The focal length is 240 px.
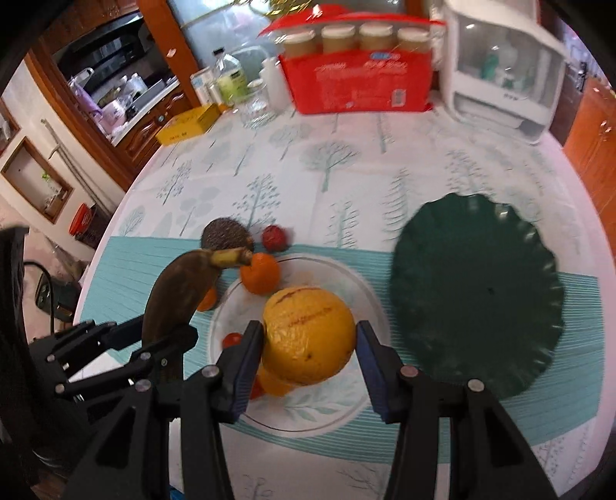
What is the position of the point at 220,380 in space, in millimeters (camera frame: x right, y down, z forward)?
(-30, 40, 70)

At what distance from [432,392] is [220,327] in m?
0.25

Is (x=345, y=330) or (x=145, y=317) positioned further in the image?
(x=145, y=317)

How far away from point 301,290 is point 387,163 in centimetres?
29.3

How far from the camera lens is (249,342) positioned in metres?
0.09

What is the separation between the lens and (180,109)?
50.74 inches

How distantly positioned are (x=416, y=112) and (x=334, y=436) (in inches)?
21.80

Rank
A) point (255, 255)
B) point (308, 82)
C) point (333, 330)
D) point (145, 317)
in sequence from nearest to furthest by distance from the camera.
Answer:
point (333, 330), point (145, 317), point (255, 255), point (308, 82)

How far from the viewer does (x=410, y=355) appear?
0.20 m

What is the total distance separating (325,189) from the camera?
1.045 ft

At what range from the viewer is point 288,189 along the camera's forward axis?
13.12 inches

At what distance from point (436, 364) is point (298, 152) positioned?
0.37 meters

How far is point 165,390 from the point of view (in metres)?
0.07

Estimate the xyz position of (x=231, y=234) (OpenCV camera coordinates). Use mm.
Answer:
(-86, -33, 249)

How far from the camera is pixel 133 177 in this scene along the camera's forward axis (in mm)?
1026

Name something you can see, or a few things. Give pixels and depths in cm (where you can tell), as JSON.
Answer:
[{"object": "red carton", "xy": [358, 85], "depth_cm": 33.7}, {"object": "white plate", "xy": [347, 404], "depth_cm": 19.8}, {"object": "empty dark green scalloped plate", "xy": [477, 304], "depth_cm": 20.0}, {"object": "red fruit", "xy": [274, 237], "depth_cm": 27.1}, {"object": "white appliance", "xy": [501, 65]}]

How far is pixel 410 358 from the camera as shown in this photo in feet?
0.67

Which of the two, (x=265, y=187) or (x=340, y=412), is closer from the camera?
(x=340, y=412)
